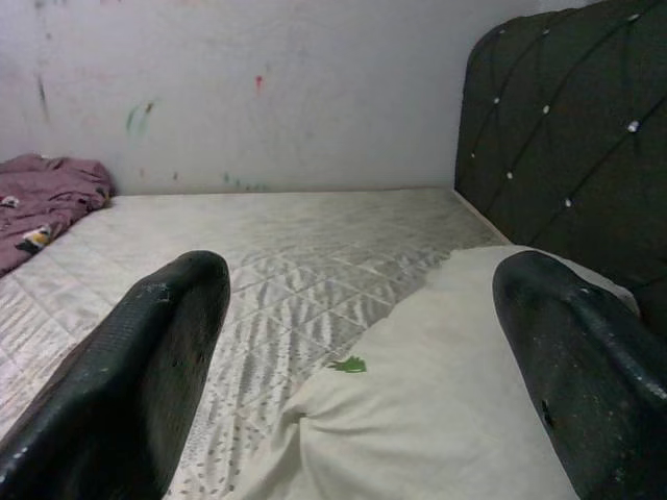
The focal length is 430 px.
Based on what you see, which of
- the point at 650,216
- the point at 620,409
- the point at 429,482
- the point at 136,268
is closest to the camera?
the point at 620,409

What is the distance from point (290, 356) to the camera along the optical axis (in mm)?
702

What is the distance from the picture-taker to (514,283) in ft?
0.302

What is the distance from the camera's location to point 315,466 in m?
0.443

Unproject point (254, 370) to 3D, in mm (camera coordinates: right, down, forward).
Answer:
(-130, 193, 673)

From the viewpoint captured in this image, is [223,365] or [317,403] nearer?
[317,403]

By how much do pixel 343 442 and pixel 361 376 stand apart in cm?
7.1

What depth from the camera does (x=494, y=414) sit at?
401 mm

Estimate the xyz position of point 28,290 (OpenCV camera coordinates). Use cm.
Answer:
(-66.0, 8.9, 90.5)

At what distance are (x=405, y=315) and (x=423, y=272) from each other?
0.403 meters

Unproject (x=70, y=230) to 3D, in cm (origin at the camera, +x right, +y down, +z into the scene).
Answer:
(-75.6, -5.1, 119.9)

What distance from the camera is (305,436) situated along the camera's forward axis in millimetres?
458

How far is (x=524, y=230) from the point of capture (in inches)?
40.59

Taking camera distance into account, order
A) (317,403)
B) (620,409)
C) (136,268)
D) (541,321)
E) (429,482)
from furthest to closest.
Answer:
1. (136,268)
2. (317,403)
3. (429,482)
4. (541,321)
5. (620,409)

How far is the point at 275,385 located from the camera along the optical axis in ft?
2.104

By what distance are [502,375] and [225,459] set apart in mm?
347

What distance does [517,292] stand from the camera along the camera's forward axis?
9.1cm

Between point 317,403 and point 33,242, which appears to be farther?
point 33,242

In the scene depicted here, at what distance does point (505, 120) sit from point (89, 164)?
1.317m

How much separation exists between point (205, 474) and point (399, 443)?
25.5 centimetres

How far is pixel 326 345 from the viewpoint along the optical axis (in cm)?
73.0

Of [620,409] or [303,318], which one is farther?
[303,318]

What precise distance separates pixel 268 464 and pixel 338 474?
3.56 inches
